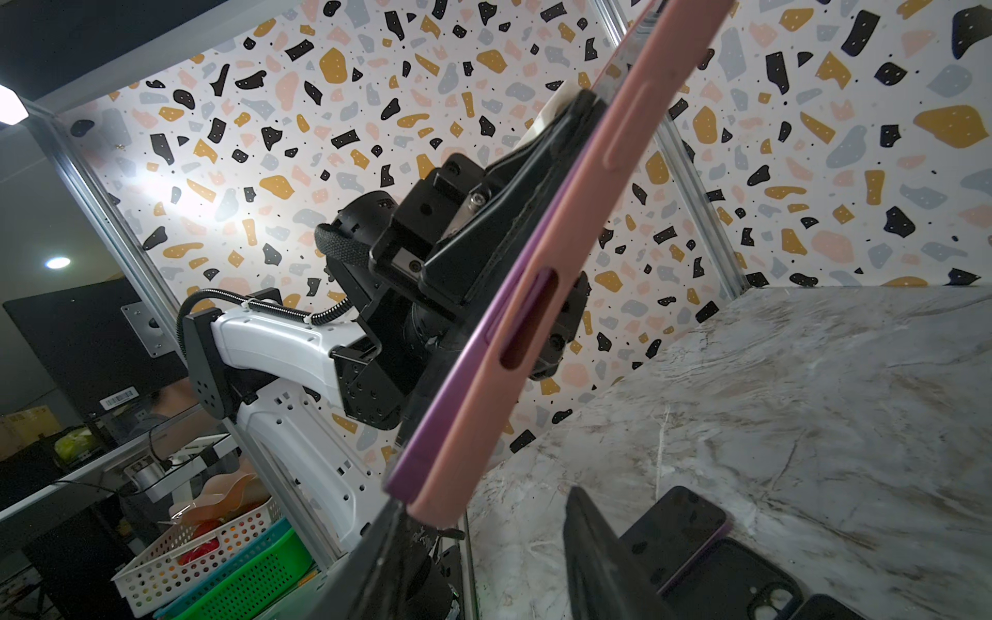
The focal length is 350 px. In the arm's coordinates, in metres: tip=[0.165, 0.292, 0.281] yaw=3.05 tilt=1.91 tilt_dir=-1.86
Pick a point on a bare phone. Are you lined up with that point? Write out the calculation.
Bare phone: pixel (673, 532)
Spot straight below the gripper: below the picture
Offset right in the picture ≈ 0.081 m
Offset up in the picture ≈ 0.242 m
Picture right, in the arm's axes = (cos(yaw), sin(yaw)) = (cos(3.05), sin(3.05)) = (-0.996, 0.091)
Picture up, in the arm's axes = (-sin(yaw), cos(yaw)) = (-0.091, -0.996)
Move = offset right × picture right + offset up × picture up = 0.081 × (-0.996, 0.091) + 0.242 × (-0.091, -0.996) = (-0.103, -0.234) m
New position = tip + move = (0.165, 0.292) + (-0.103, -0.234) = (0.062, 0.058) m
Distance to move = √((-0.103)² + (-0.234)²) = 0.256 m
Lined up (within 0.02 m)? 0.256 ≥ 0.02, so no
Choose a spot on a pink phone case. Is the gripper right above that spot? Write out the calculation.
Pink phone case: pixel (690, 20)
Spot straight below the gripper: below the picture
Offset right in the picture ≈ 0.088 m
Offset up in the picture ≈ -0.015 m (measured in the arm's xy plane; from this camera angle, the point appears above the landing spot)
Picture right, in the arm's axes = (cos(yaw), sin(yaw)) = (cos(3.05), sin(3.05)) = (-0.996, 0.091)
Picture up, in the arm's axes = (-sin(yaw), cos(yaw)) = (-0.091, -0.996)
Move = offset right × picture right + offset up × picture up = 0.088 × (-0.996, 0.091) + (-0.015) × (-0.091, -0.996) = (-0.086, 0.023) m
New position = tip + move = (0.165, 0.292) + (-0.086, 0.023) = (0.079, 0.315) m
Distance to move = √((-0.086)² + 0.023²) = 0.089 m
Lined up (within 0.02 m)? 0.089 ≥ 0.02, so no
